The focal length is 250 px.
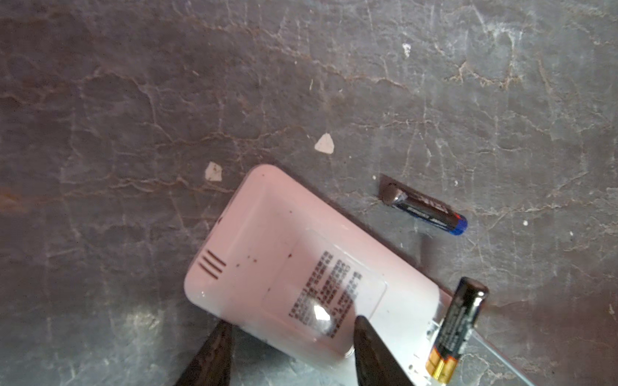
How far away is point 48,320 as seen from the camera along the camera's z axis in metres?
0.081

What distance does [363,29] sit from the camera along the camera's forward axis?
0.375ft

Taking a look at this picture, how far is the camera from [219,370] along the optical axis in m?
0.077

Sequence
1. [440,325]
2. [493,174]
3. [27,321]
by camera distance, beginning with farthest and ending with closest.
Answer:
1. [493,174]
2. [440,325]
3. [27,321]

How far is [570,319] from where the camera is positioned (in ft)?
0.540

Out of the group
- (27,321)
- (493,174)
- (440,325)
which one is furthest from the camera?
(493,174)

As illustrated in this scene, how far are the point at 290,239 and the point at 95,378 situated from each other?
3.36 inches

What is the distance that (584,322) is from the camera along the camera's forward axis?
6.64 inches

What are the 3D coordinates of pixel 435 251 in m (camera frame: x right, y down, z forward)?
(0.063, 0.028, 0.131)

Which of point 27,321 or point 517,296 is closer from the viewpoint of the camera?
point 27,321

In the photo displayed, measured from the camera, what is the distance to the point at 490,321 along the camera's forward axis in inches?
5.69

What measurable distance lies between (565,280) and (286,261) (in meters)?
0.179

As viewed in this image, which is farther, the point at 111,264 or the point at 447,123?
the point at 447,123

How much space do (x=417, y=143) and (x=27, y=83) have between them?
0.155 m

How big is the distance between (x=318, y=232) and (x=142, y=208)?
0.066m

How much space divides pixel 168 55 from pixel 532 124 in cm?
18.7

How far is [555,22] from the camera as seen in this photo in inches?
5.95

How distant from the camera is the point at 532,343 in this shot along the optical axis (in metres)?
0.155

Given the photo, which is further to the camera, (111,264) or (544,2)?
(544,2)

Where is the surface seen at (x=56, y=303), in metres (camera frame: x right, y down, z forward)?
(-0.089, 0.036, 0.082)

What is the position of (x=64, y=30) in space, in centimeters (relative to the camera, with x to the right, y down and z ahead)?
(-8.4, -5.2, 7.9)

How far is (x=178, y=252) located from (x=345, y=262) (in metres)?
0.064

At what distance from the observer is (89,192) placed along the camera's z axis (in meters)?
0.084
